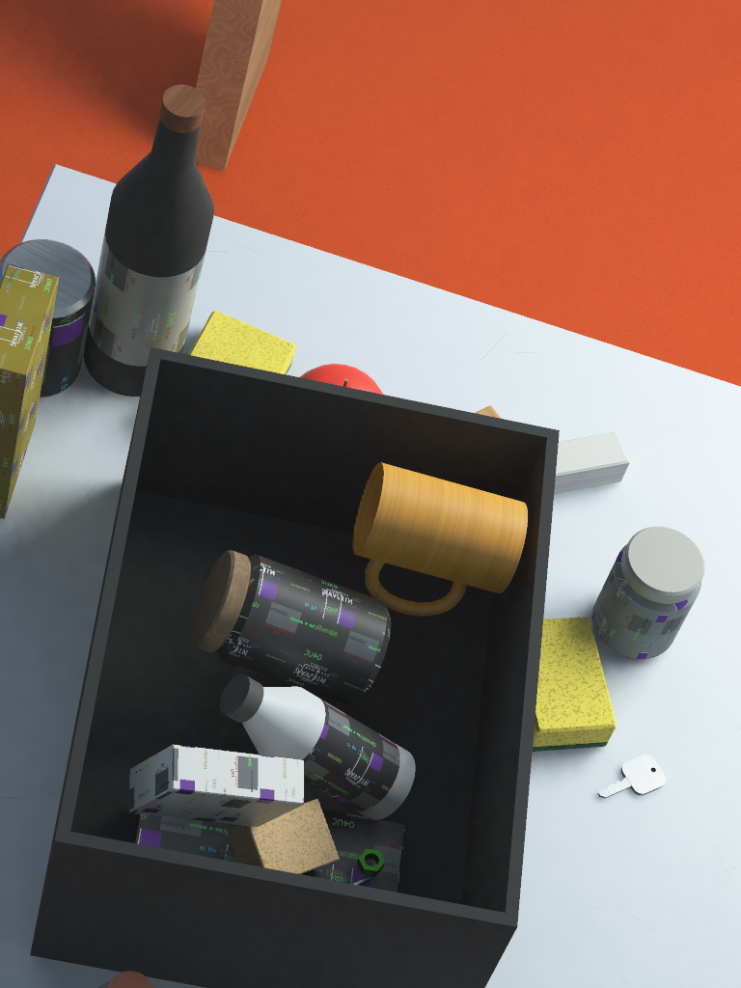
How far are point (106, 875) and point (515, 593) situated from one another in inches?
15.49

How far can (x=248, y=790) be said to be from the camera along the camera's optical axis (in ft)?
5.983

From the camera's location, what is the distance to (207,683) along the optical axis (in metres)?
2.068

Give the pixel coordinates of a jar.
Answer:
(648, 592)

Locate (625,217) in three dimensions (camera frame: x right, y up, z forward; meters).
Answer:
(0.332, 0.359, 3.689)

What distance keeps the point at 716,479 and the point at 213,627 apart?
1.671 feet

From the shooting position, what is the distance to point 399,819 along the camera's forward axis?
2035mm

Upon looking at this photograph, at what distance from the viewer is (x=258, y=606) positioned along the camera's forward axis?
1.949 meters

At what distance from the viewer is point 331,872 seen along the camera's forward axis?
195.4 cm

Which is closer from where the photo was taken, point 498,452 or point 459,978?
point 459,978

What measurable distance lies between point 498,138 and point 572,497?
1.566 m

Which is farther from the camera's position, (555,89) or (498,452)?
(555,89)

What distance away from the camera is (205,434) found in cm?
208.3

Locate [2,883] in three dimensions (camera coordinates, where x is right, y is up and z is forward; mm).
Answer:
(-253, -268, 1951)

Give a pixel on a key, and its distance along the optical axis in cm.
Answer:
(637, 778), 209.2 cm

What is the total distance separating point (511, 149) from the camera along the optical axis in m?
3.718

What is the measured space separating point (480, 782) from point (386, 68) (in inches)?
74.56

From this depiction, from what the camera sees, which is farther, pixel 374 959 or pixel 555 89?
pixel 555 89

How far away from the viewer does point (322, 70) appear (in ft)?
12.244
